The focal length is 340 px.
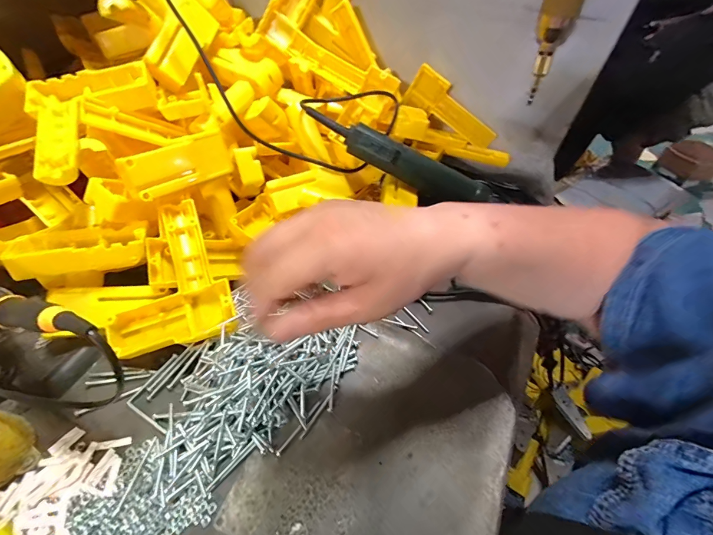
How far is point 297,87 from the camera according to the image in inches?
20.13

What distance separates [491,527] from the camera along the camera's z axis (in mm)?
271

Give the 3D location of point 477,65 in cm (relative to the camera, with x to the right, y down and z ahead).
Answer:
(16.8, -28.1, 47.7)

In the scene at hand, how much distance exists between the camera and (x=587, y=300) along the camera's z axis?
0.872ft

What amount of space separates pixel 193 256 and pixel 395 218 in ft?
0.824

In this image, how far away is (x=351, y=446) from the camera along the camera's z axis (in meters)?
0.301

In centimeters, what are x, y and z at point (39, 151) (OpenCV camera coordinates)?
(-28.7, -10.5, 31.0)

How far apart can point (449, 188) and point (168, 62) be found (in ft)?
1.158

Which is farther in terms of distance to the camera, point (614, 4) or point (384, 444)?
point (614, 4)

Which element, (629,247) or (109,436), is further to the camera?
(109,436)

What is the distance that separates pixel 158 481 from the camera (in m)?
0.272

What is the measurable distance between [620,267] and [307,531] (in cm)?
30.4

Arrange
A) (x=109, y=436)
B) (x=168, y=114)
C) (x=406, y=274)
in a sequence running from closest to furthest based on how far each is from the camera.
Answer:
(x=406, y=274)
(x=109, y=436)
(x=168, y=114)

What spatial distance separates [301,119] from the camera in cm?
45.6

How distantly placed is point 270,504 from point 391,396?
13.6cm

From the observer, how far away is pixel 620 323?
0.244m

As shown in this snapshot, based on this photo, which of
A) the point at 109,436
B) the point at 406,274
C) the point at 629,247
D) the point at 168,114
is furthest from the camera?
the point at 168,114

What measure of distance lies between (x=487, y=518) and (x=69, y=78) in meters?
0.579

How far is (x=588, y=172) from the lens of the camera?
112.2 cm

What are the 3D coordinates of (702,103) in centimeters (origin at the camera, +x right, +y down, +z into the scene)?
(105.9, -50.1, 104.9)

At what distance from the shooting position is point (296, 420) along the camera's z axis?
310mm

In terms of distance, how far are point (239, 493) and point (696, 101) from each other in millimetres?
1533

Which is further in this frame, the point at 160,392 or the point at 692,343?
the point at 160,392
